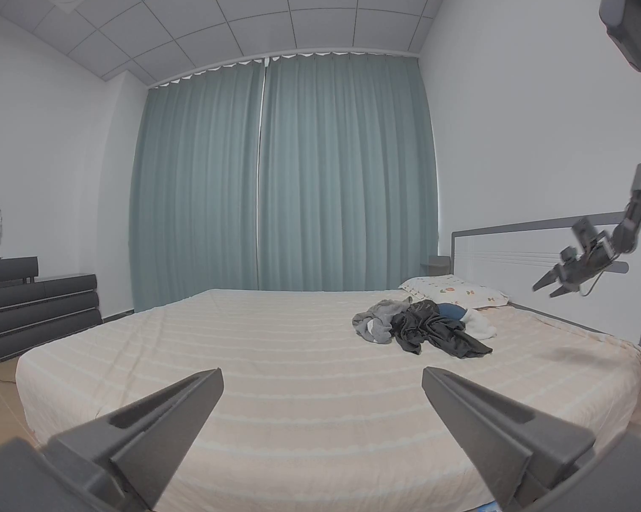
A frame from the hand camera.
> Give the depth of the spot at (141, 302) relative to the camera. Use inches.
81.5 inches.
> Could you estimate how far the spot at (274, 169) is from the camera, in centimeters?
195.5 centimeters.
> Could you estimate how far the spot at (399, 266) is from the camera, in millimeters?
1956 millimeters.
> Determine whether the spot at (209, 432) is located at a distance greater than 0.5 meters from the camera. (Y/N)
N.
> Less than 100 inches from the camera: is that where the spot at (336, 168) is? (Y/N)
Y.
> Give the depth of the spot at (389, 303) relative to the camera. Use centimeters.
79.4 centimeters.
